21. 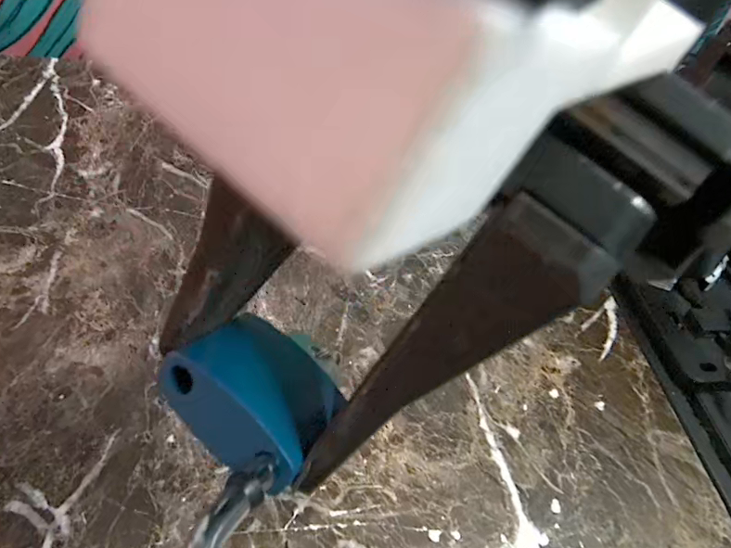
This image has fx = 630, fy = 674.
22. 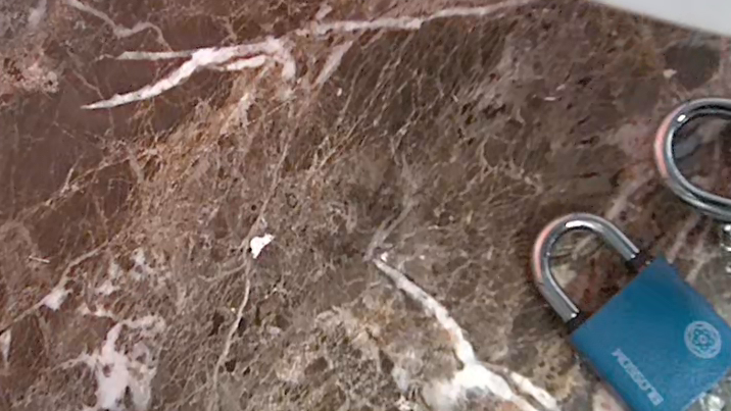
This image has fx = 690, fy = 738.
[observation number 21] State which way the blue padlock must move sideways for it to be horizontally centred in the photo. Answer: Right
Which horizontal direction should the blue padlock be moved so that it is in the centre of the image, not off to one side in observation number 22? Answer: Left
